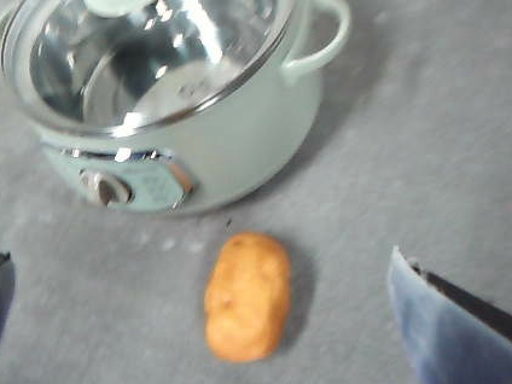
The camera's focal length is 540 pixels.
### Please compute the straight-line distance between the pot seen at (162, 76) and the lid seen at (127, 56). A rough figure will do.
Best guess: 40 mm.

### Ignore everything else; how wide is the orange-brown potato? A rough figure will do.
Maybe 57 mm.

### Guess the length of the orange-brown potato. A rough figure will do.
88 mm.

